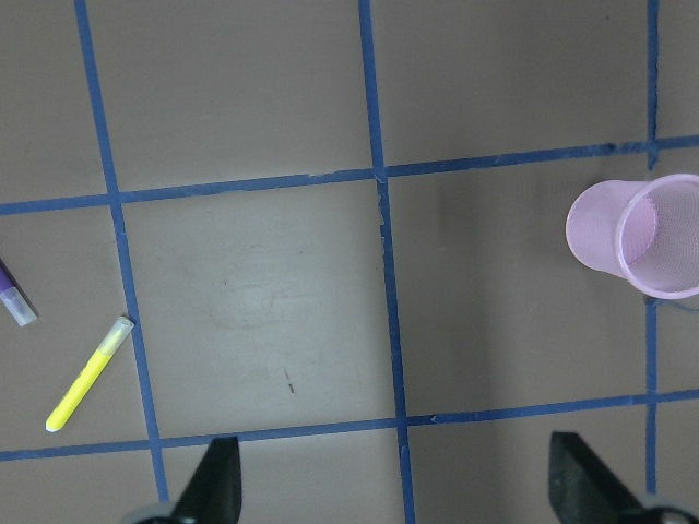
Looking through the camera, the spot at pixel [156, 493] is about 19.9in away.
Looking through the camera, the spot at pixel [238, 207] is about 18.0in away.
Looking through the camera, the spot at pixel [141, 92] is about 17.4in away.
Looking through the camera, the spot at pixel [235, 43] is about 17.1in away.
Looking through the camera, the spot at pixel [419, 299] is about 18.6in away.
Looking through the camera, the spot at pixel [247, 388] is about 19.1in away.
